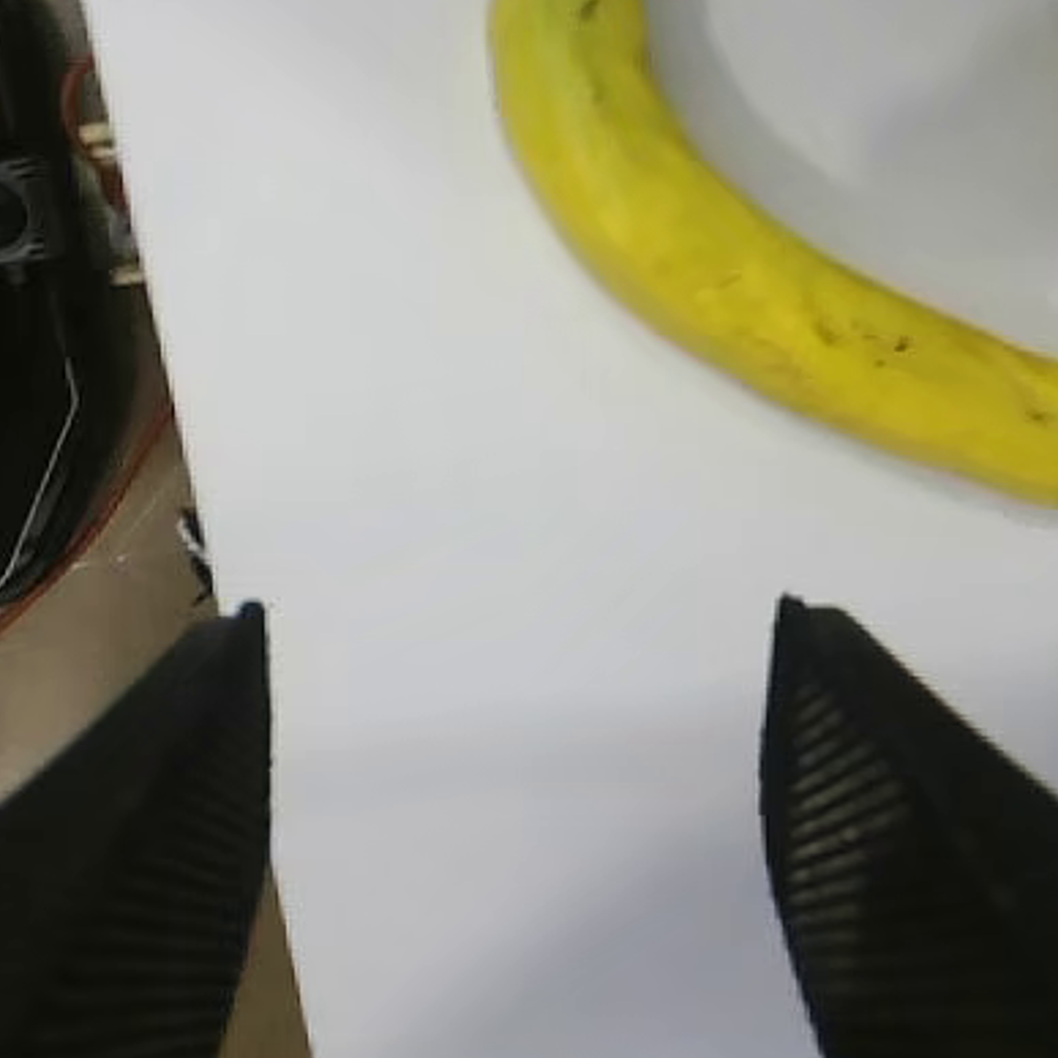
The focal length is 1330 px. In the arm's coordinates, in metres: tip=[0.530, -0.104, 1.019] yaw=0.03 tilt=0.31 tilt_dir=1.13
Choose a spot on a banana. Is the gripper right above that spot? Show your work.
Banana: pixel (835, 344)
Spot straight below the gripper: (376, 390)
Error right in the picture ≈ 0.103 m
Error up in the picture ≈ 0.013 m
Picture right, in the arm's axes = (cos(yaw), sin(yaw)) = (cos(0.03), sin(0.03)) = (1.000, 0.030)
Picture up, in the arm's axes = (-sin(yaw), cos(yaw)) = (-0.030, 1.000)
Move = error right * picture right + error up * picture up = 0.103 * (1.000, 0.030) + 0.013 * (-0.030, 1.000) = (0.103, 0.016) m
Goal = tip + move = (0.530, -0.104) + (0.103, 0.016) = (0.633, -0.088) m
Distance to move = sqrt(0.103^2 + 0.016^2) = 0.104 m
Lined up (within 0.02 m)? 0.104 >= 0.02, so no
